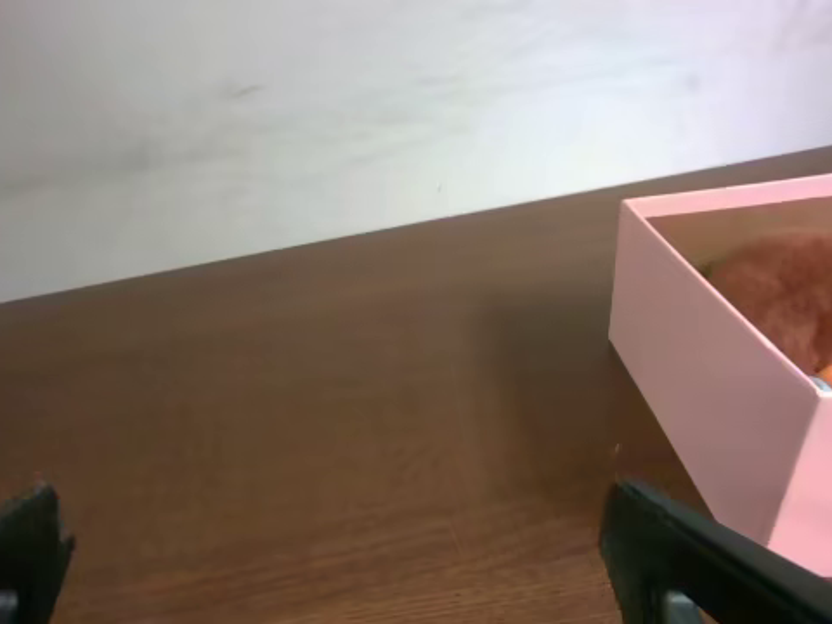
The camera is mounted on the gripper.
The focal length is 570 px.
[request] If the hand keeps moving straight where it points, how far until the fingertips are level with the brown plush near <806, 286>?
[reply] 0.197 m
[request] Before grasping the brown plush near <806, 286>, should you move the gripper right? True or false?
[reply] true
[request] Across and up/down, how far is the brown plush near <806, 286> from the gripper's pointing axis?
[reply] right by 0.244 m; down by 0.043 m
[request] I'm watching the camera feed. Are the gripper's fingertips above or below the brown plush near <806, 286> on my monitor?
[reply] below
